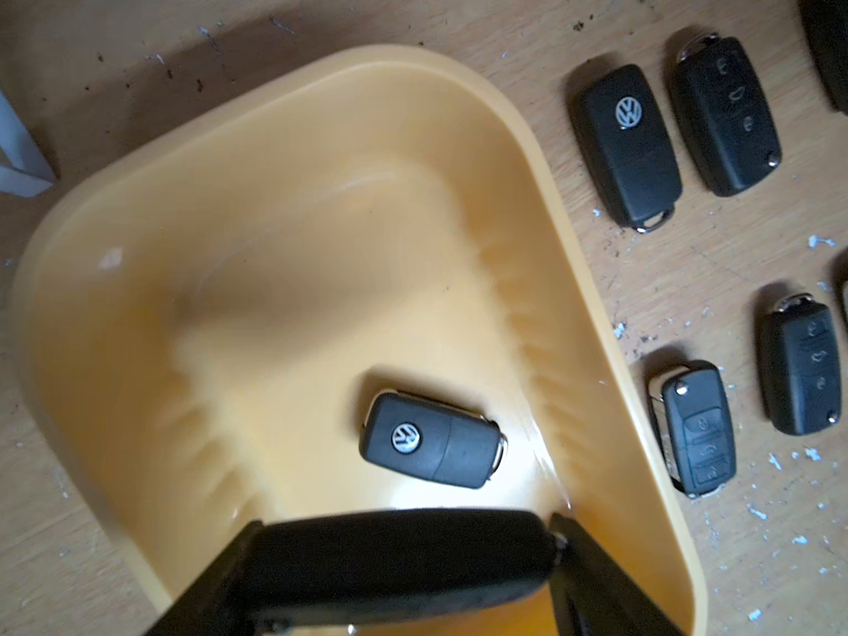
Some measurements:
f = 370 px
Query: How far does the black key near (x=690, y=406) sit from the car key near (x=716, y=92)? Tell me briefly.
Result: roughly 14.0 cm
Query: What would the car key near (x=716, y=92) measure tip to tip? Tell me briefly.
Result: Roughly 7.0 cm.
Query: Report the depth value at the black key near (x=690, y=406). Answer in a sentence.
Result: The depth is 18.7 cm.
